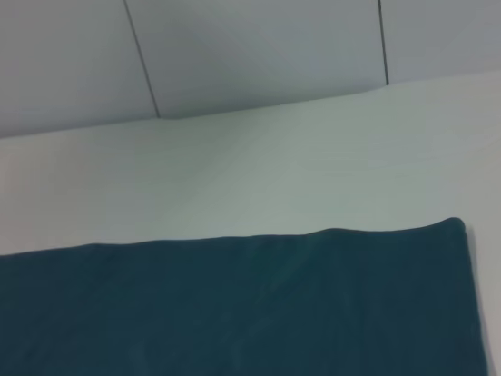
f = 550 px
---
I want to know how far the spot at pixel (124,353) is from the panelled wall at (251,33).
Roughly 583 mm
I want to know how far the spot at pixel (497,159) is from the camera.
Roughly 559 mm
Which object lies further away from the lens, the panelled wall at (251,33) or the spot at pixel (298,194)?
The panelled wall at (251,33)
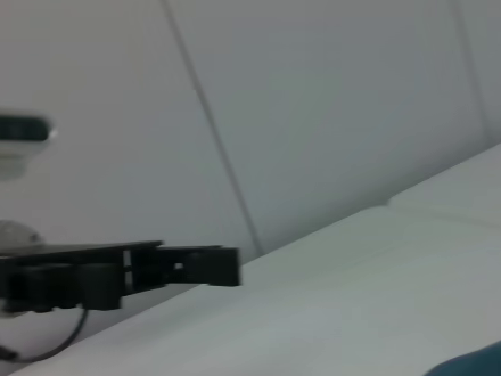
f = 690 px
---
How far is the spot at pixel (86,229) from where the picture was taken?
Roughly 856 mm
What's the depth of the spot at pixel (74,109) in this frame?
Roughly 832 mm
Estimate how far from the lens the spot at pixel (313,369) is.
Roughly 552 mm
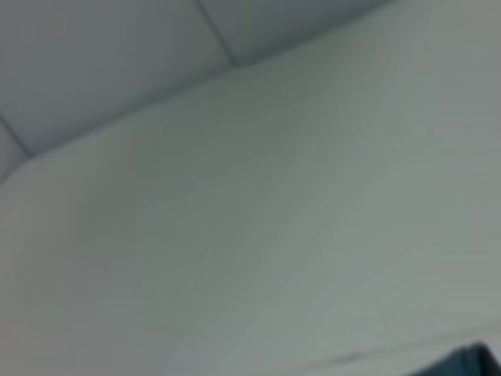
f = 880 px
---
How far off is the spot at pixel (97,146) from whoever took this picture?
Roughly 1146 mm
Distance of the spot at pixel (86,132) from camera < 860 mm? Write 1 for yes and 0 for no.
0
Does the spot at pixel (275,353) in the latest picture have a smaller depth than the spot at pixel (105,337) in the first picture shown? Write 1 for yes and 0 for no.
0
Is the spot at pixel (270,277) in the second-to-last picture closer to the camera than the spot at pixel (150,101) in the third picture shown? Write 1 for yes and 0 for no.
1
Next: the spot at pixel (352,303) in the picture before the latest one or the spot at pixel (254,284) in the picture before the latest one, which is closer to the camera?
The spot at pixel (352,303) in the picture before the latest one
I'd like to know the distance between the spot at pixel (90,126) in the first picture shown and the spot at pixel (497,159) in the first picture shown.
Roughly 713 mm
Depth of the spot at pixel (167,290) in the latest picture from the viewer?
Roughly 666 mm
